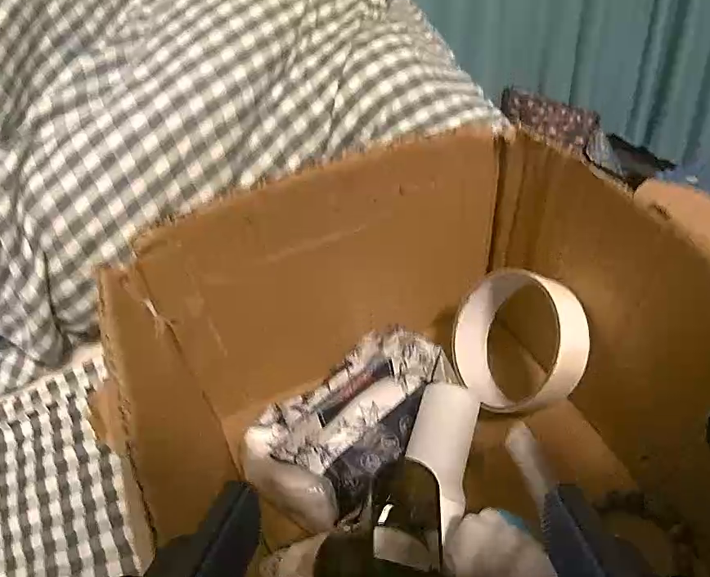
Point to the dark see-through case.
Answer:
(394, 552)

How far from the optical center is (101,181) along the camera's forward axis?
304 millimetres

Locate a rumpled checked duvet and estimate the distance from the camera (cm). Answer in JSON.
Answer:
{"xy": [133, 86], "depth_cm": 31.4}

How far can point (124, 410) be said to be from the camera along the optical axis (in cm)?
15.4

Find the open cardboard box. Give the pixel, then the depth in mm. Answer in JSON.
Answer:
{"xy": [297, 274], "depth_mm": 281}

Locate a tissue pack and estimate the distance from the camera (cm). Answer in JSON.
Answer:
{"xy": [338, 406], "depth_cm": 26.8}

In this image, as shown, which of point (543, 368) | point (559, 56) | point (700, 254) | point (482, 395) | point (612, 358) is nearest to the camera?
point (700, 254)

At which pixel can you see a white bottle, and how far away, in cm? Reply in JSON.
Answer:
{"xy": [442, 447], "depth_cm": 24.7}

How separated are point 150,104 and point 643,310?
33.0 cm

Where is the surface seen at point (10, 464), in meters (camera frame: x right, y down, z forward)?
(-0.267, 0.121, 0.302)

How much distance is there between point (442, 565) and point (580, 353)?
0.14 metres

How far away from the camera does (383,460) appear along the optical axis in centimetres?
26.3

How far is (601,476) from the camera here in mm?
261

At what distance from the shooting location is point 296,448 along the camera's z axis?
25.4 centimetres

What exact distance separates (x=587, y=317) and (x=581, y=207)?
0.07 meters

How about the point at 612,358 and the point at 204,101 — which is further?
the point at 204,101

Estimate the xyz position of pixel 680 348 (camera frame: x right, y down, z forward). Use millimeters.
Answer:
(160, 25, 210)

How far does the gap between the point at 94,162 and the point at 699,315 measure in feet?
1.19

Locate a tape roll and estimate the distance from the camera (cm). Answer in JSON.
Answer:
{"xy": [521, 352], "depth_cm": 33.6}

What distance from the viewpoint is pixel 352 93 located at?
38.5cm

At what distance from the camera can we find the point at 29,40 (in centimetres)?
29.2

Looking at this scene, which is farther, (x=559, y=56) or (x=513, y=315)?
(x=559, y=56)

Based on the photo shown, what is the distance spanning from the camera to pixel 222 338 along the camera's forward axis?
0.28 meters
